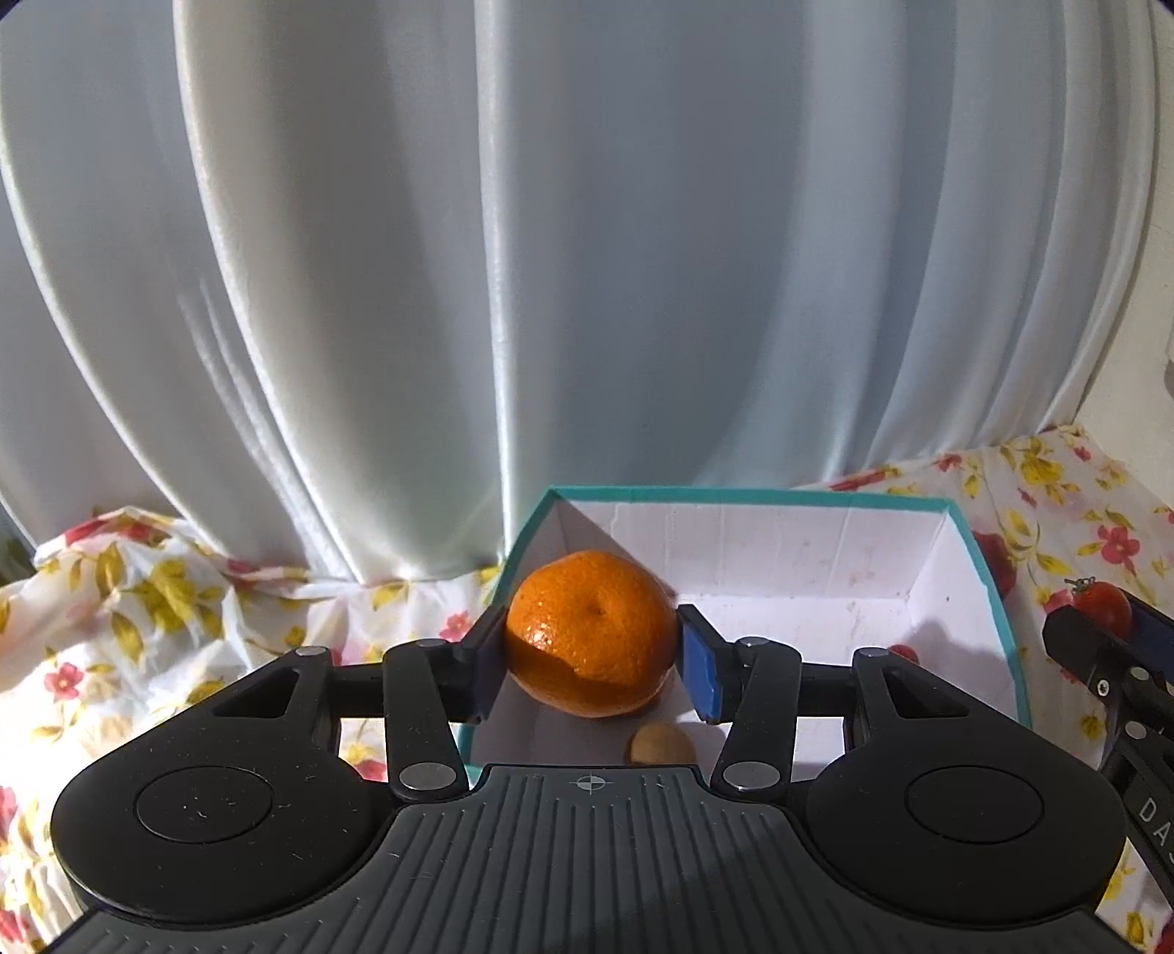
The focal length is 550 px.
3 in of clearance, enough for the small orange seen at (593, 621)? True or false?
true

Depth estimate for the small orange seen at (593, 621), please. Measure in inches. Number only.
4.8

